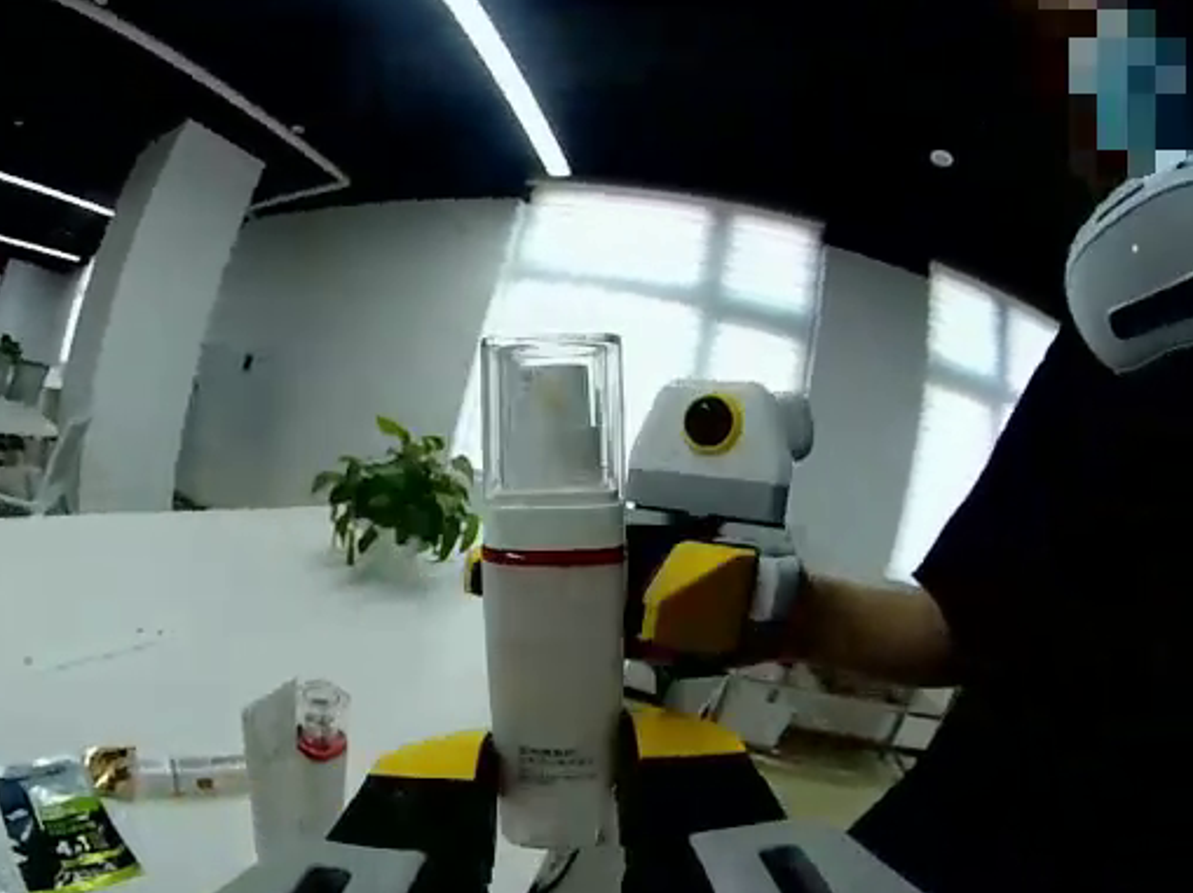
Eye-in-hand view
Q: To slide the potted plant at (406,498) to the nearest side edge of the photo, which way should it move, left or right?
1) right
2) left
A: 2)
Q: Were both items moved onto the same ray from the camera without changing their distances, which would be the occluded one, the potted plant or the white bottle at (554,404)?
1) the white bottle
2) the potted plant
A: 2)
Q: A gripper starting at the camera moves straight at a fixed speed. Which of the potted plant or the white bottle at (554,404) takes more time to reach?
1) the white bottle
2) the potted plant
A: 2)
